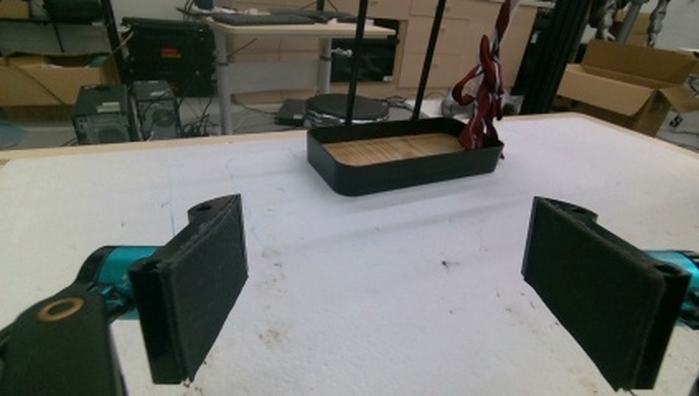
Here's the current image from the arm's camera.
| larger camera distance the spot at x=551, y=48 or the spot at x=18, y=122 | spot at x=18, y=122 |
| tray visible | Yes. |
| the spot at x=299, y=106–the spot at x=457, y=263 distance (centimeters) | 236 |
